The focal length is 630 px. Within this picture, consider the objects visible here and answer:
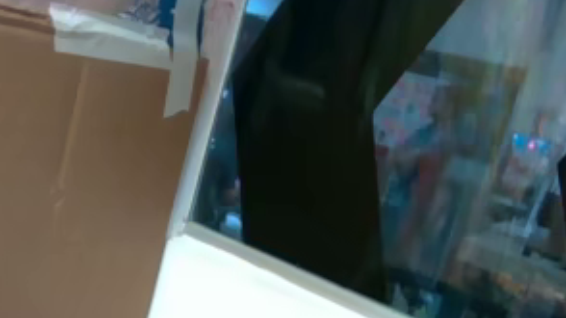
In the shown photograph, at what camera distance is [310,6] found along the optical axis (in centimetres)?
82.0

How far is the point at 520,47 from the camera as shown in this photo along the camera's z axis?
717 millimetres

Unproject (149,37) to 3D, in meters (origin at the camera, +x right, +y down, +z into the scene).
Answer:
(-0.153, -0.137, 0.699)

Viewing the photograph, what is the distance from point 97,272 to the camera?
732 millimetres

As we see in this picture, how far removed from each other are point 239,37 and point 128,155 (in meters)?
0.240

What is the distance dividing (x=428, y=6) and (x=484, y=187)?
0.215 meters

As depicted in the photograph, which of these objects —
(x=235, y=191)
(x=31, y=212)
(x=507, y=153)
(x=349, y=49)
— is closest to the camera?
(x=31, y=212)

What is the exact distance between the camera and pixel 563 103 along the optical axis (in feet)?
2.294

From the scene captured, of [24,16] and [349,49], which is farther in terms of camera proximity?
[349,49]

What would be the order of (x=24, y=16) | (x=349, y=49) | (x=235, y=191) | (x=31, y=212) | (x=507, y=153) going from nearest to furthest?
(x=24, y=16), (x=31, y=212), (x=507, y=153), (x=349, y=49), (x=235, y=191)

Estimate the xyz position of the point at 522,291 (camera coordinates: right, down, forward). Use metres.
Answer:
(0.251, 0.143, 0.713)

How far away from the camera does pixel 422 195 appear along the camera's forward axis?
2.484 feet

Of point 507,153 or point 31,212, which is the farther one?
point 507,153

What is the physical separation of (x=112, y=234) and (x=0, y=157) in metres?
0.206

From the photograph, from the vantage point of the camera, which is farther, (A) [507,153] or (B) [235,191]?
(B) [235,191]

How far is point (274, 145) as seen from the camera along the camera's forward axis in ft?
2.751

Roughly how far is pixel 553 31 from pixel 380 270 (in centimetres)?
31.8

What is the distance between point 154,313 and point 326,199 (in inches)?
11.50

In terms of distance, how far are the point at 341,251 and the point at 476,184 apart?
0.176 m

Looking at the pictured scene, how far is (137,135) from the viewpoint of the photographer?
727mm

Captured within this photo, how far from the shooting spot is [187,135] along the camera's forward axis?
31.96 inches

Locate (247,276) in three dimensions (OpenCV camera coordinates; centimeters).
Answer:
(-4.9, 15.4, 81.8)

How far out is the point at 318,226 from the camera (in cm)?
81.0
